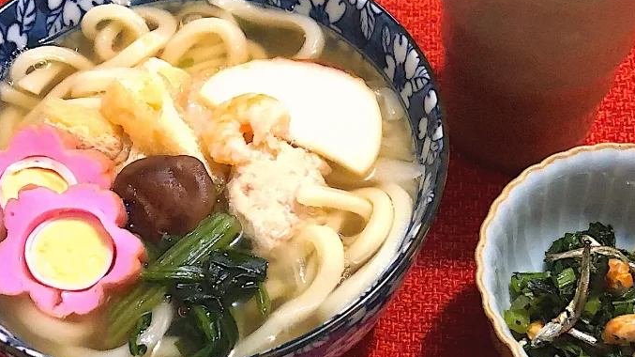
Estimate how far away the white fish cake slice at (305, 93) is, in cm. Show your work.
Endpoints: (210, 76), (378, 155)
True size ≈ 5.6 cm
Size in the image = sqrt((378 - 210)^2 + (155 - 76)^2) = 186 px
Focal length ≈ 810 px
Distance = focal length * true size / size in the image = 810 * 5.6 / 186 = 24.4 cm
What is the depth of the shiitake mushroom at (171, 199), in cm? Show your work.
Endpoints: (112, 190), (217, 190)
True size ≈ 2.8 cm
Size in the image = 217 - 112 = 105 px
Distance = focal length * true size / size in the image = 810 * 2.8 / 105 = 21.6 cm
